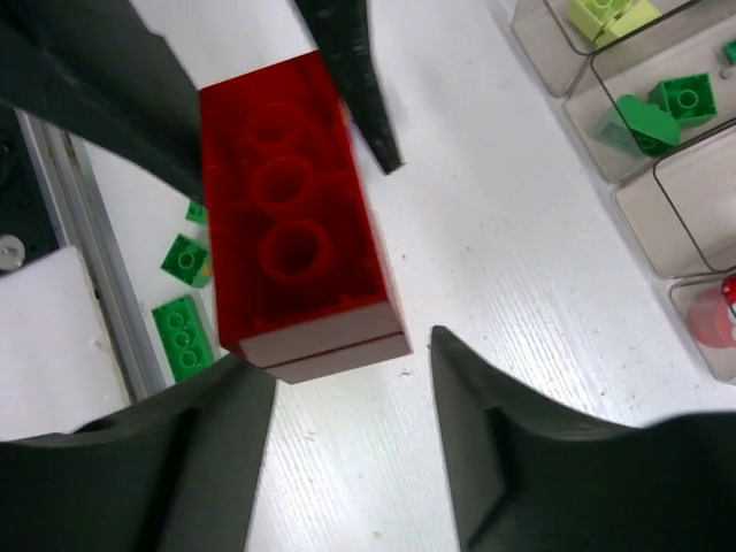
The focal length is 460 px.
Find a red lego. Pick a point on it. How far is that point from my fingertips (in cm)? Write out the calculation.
Where the fingertips would meet: pixel (354, 338), depth ≈ 14.9 cm
Red lego: pixel (307, 305), depth ≈ 9.2 cm
Forward = object depth − fingertip depth = 9.2 − 14.9 = -5.7 cm
Right of the fingertips ≈ -0.7 cm
Down from the fingertips ≈ -1.4 cm
Distance = √(forward² + right² + down²) = √((-5.7)² + (-0.7)² + (-1.4)²) = 5.9 cm
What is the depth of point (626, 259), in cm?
32.7
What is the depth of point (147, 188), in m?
0.378
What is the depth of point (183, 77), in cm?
11.2
